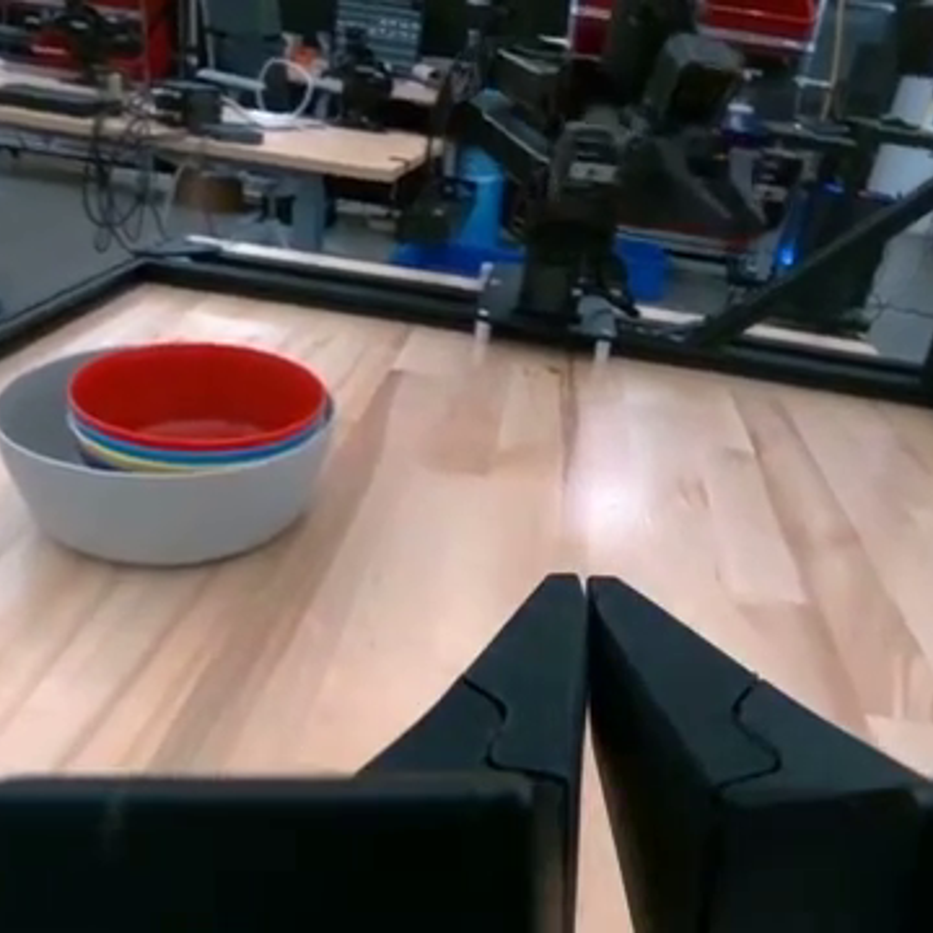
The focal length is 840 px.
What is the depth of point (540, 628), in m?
0.09
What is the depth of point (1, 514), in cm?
40.8
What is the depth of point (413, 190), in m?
2.16
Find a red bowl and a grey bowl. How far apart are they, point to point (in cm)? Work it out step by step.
Red bowl: pixel (172, 397), depth: about 45.2 cm
Grey bowl: pixel (154, 519), depth: about 36.4 cm
Difference in the image plane: about 6.7 cm
Depth difference = 45.2 - 36.4 = 8.8 cm
Straight-line distance = sqrt(difference in the image plane^2 + depth difference^2) = sqrt(6.7^2 + 8.8^2) = 11.1 cm
